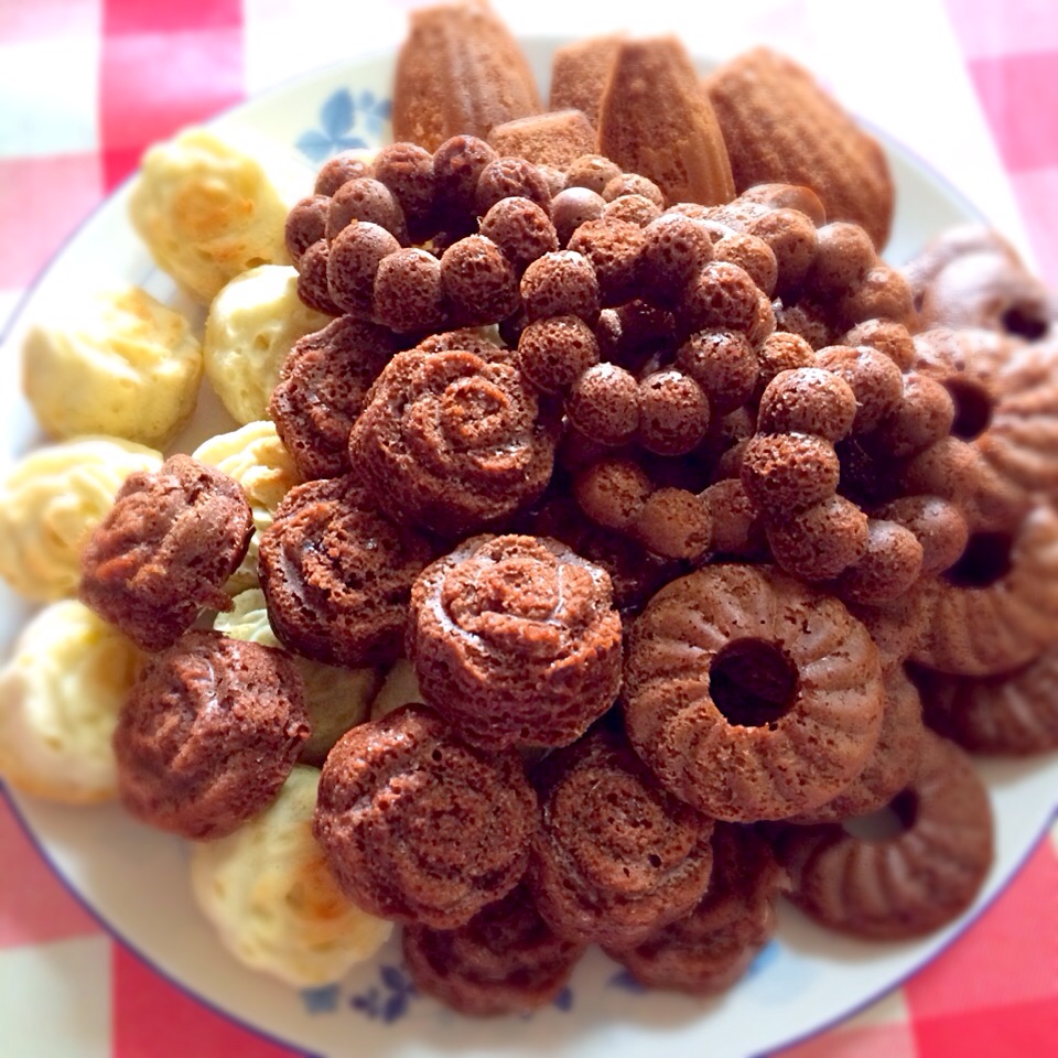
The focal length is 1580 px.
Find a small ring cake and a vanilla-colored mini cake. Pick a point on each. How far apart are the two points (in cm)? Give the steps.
Small ring cake: at (752, 692), depth ≈ 28.3 cm
Vanilla-colored mini cake: at (283, 894), depth ≈ 28.9 cm
Difference across the image ≈ 9.3 cm
Depth difference = 28.9 - 28.3 = 0.6 cm
Distance = √(difference across the image² + depth difference²) = √(9.3² + 0.6²) = 9.3 cm
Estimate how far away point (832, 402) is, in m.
0.261
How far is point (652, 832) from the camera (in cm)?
28.0
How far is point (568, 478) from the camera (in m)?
0.284
